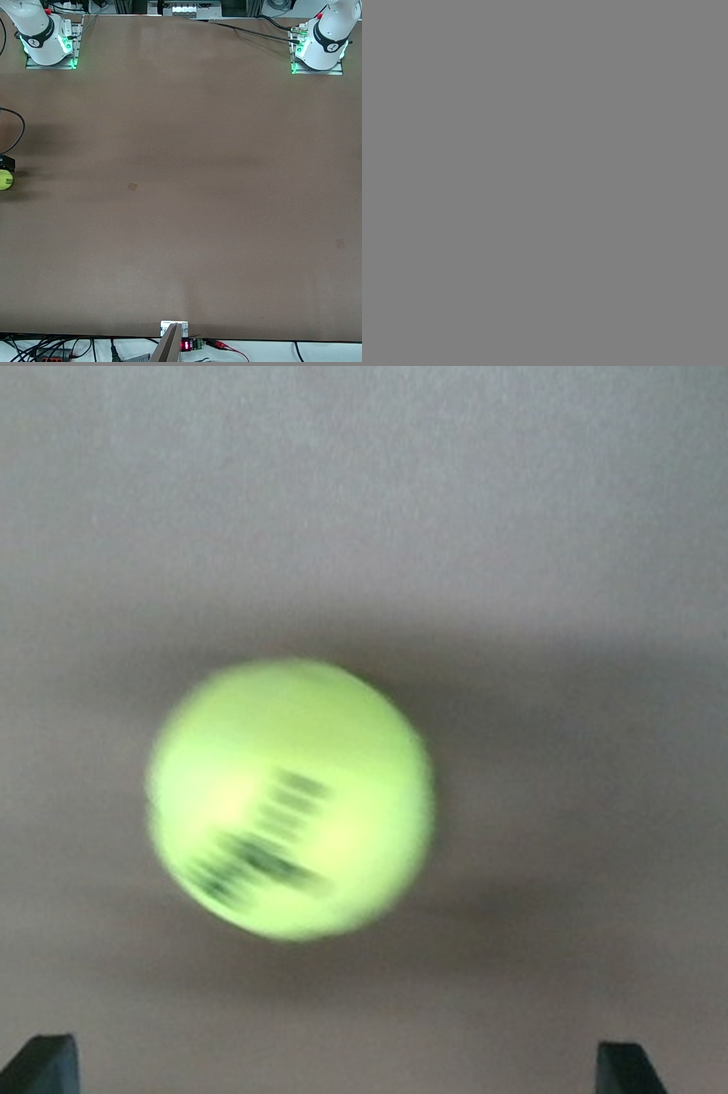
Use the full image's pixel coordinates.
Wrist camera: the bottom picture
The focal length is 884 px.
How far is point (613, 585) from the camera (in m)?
0.240
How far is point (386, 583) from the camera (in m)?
0.240
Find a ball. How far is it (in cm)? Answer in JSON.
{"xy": [289, 796], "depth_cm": 18.2}
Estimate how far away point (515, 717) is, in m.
0.249
